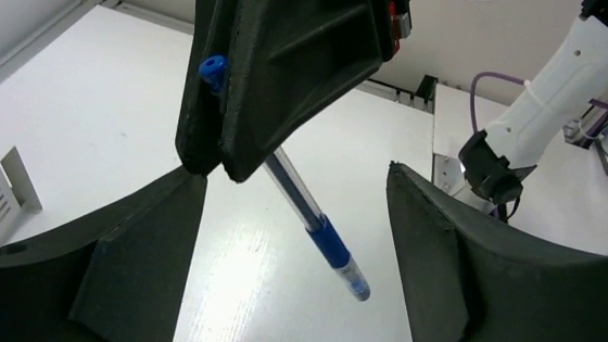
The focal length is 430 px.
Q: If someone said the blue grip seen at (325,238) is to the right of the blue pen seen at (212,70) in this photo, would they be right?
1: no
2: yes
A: 2: yes
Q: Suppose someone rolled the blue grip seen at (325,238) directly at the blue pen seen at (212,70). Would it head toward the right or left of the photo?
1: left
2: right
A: 1: left
